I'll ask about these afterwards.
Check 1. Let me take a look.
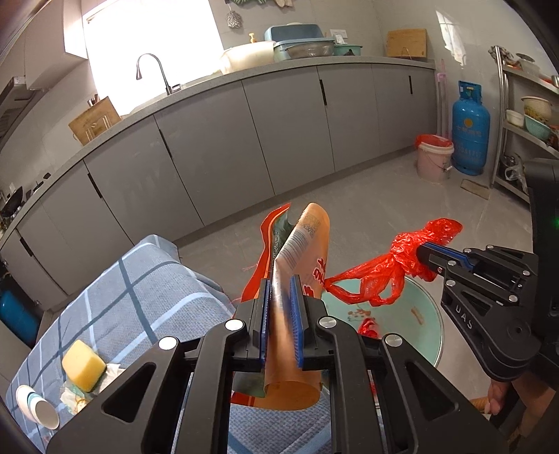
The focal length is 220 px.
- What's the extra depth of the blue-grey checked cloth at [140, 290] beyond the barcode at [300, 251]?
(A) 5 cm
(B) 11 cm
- (B) 11 cm
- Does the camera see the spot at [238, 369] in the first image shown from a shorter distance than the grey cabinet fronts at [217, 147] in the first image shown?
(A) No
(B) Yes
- (B) Yes
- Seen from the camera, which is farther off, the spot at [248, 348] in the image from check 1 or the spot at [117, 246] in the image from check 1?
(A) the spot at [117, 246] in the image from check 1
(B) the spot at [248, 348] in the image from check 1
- (A) the spot at [117, 246] in the image from check 1
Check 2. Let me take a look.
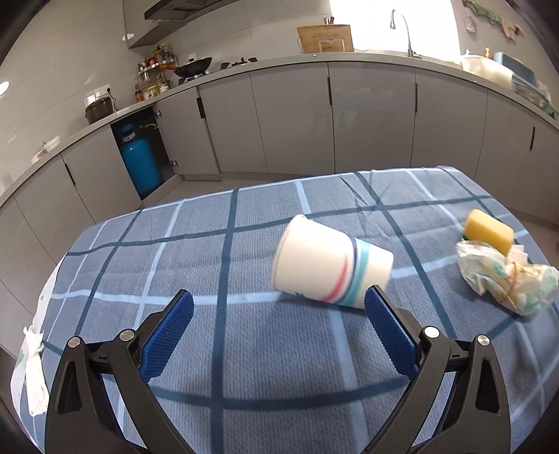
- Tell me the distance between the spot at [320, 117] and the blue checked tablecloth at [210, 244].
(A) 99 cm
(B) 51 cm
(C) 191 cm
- (A) 99 cm
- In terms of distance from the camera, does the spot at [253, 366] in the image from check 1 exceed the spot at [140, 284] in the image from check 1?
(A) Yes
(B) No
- (B) No
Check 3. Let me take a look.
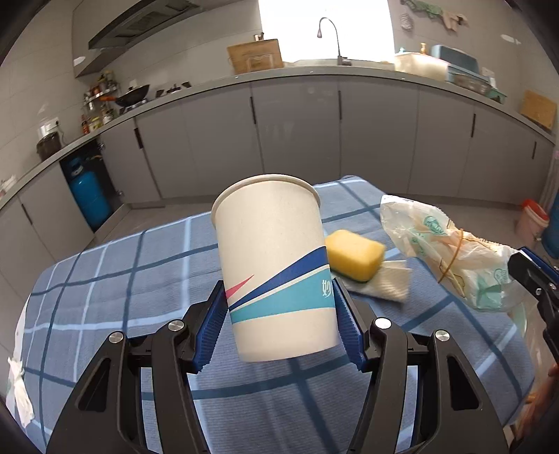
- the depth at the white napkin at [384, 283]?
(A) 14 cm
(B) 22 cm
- (B) 22 cm
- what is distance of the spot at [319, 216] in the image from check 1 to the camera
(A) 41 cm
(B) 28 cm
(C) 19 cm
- (C) 19 cm
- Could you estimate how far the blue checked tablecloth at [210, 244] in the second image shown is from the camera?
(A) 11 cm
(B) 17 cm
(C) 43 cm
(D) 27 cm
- (D) 27 cm
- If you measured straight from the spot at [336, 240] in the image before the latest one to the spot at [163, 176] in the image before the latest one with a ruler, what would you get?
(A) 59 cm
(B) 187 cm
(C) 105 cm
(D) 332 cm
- (B) 187 cm
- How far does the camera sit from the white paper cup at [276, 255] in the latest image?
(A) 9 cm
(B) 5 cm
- (A) 9 cm
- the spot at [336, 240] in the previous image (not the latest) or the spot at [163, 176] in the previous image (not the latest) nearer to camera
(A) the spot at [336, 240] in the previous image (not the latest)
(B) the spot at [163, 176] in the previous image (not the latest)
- (A) the spot at [336, 240] in the previous image (not the latest)
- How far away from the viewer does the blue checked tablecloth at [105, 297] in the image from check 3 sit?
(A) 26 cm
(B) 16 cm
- (A) 26 cm
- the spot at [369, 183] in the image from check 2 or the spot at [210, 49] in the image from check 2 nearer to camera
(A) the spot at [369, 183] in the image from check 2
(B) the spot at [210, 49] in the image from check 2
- (A) the spot at [369, 183] in the image from check 2
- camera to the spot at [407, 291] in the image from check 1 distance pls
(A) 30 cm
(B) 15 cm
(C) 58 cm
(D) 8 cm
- (A) 30 cm
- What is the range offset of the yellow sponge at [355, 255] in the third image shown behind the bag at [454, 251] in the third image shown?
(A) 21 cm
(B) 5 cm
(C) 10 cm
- (C) 10 cm
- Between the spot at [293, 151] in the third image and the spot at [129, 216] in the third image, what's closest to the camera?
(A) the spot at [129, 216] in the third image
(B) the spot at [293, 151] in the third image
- (B) the spot at [293, 151] in the third image
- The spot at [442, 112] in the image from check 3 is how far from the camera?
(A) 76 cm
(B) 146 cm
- (A) 76 cm
